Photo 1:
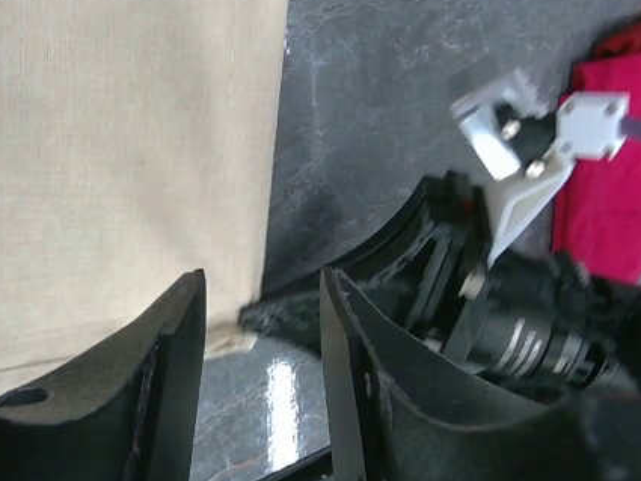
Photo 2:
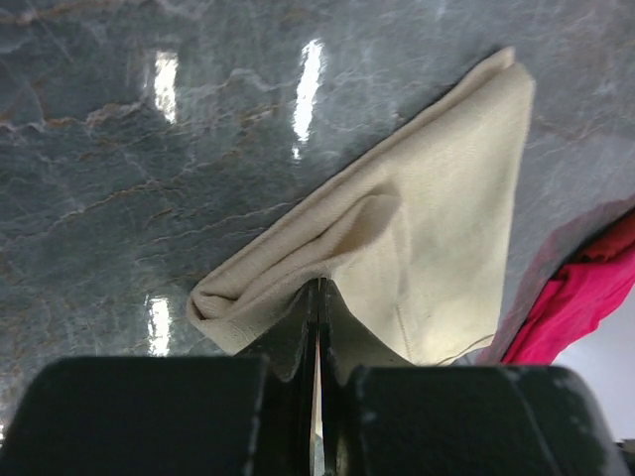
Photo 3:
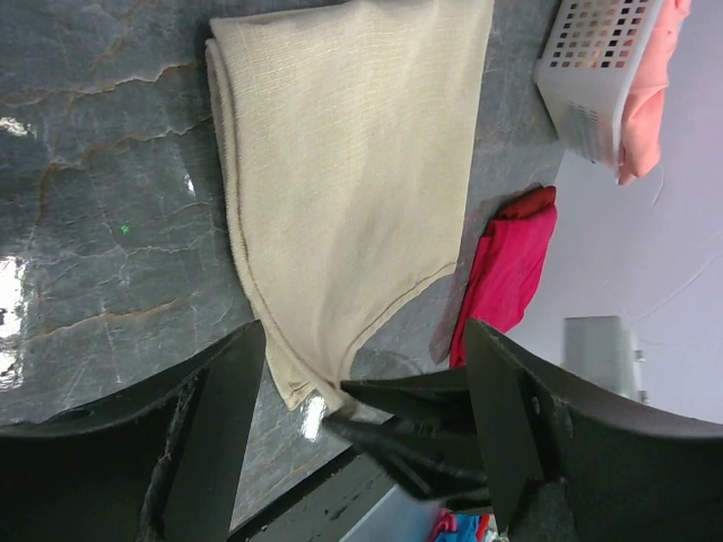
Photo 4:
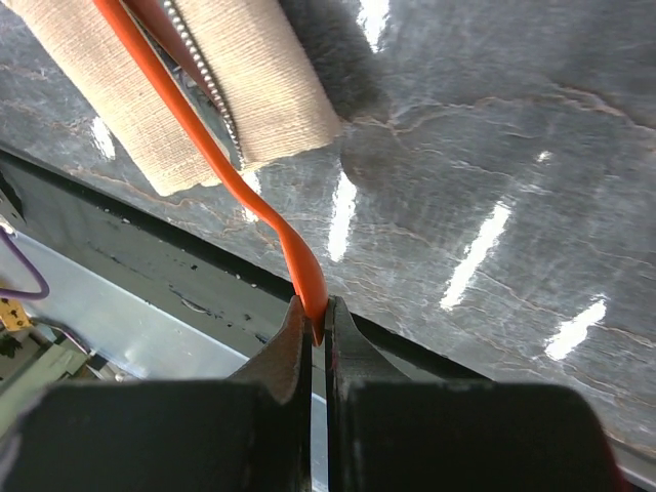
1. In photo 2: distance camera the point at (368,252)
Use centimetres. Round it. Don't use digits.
Fifteen centimetres
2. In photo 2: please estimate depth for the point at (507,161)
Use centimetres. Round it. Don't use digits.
Eighteen centimetres
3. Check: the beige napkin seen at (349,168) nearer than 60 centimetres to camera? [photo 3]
Yes
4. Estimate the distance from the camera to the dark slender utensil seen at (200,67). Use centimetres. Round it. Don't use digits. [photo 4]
Eleven centimetres
